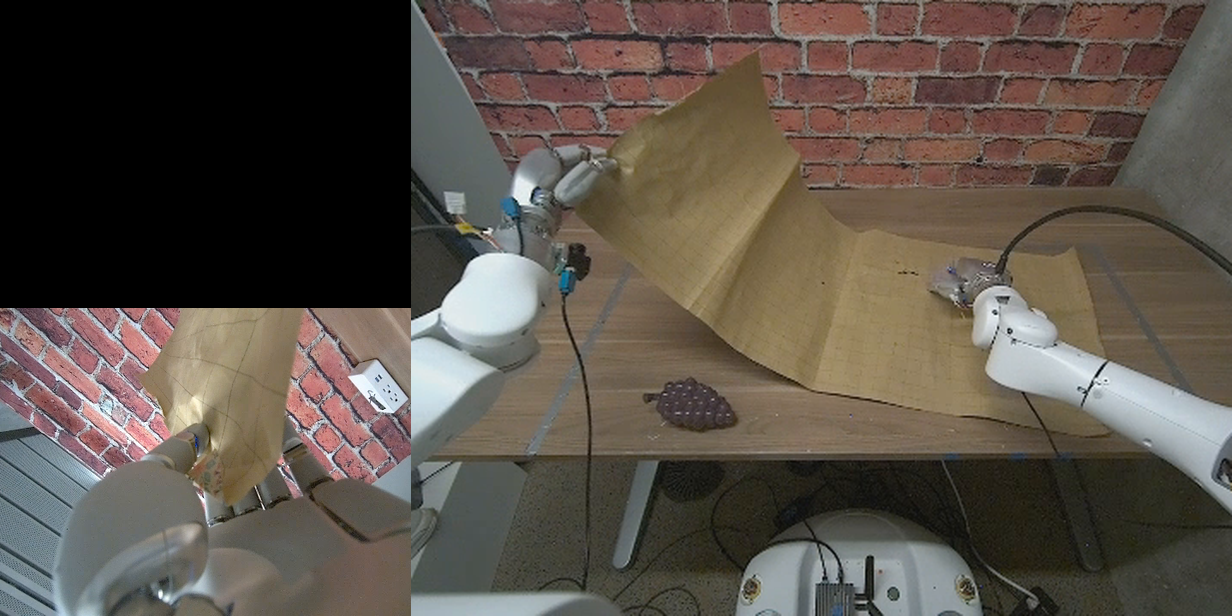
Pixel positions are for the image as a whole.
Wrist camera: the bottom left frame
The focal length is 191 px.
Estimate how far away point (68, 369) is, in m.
0.604
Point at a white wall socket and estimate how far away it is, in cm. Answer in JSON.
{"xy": [379, 383], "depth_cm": 49.4}
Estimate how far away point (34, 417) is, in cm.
63.9
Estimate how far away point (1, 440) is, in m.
1.323
